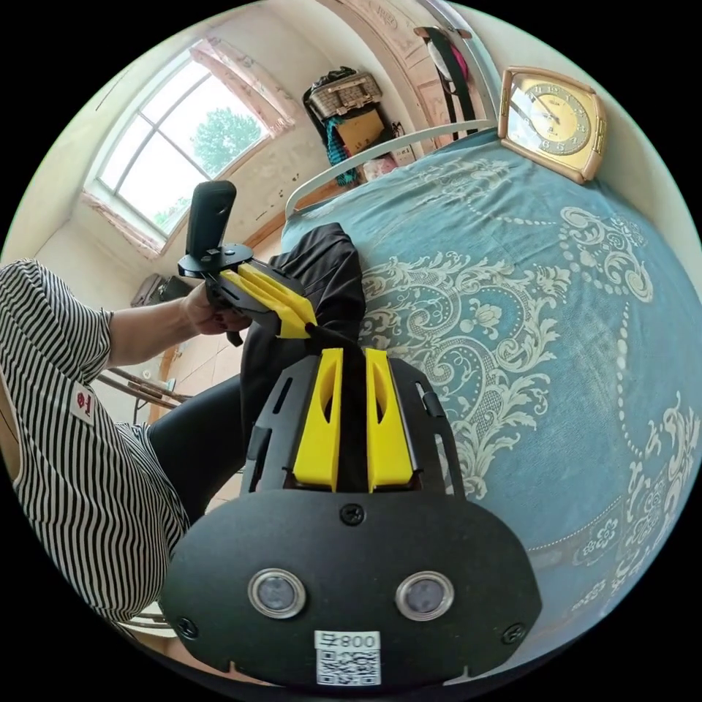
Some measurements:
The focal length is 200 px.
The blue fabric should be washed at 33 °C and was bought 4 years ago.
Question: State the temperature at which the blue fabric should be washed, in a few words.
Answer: 33 °C

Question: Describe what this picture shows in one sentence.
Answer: A person in a striped top sits by a bed with a blue patterned sheet, holding a black and yellow gripper near some black fabric in a room with a window.

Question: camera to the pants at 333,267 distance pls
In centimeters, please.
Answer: 38.0

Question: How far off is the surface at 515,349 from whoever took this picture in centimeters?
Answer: 22.7

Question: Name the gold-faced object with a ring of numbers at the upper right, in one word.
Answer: Clock

